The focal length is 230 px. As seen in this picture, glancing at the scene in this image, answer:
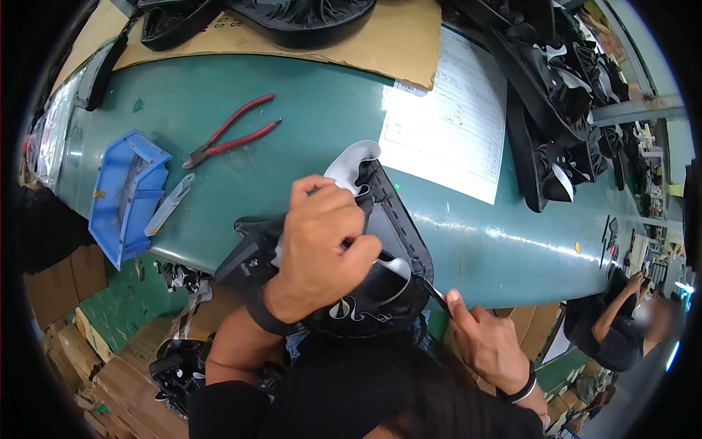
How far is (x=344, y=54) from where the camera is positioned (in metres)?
0.248

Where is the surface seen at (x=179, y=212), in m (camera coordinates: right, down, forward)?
(-0.263, -0.005, 0.254)

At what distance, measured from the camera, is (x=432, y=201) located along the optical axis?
11.96 inches

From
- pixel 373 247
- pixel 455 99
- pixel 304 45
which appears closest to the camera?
pixel 373 247

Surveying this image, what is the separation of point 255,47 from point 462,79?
32.4 cm

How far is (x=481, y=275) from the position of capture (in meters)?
0.328

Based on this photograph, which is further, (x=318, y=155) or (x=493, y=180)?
(x=493, y=180)

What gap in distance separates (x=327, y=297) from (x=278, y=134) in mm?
210

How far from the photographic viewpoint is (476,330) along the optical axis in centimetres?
18.8

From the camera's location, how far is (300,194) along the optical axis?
0.656ft

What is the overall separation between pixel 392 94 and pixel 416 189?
0.456 feet

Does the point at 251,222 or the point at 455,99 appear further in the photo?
the point at 455,99

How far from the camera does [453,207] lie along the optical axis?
310mm

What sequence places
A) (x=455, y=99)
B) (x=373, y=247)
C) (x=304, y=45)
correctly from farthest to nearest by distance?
(x=455, y=99), (x=304, y=45), (x=373, y=247)

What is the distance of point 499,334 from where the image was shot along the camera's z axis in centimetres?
18.5

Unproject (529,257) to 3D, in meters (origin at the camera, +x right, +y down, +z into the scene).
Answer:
(0.336, 0.083, 0.348)

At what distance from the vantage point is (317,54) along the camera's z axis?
0.801ft

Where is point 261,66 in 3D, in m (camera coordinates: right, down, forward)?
(-0.140, -0.213, 0.249)

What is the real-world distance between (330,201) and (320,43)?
23.0cm

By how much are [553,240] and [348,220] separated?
0.477 meters

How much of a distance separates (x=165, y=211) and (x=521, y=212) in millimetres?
575

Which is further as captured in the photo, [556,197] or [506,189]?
[506,189]

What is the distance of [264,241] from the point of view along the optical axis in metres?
0.219
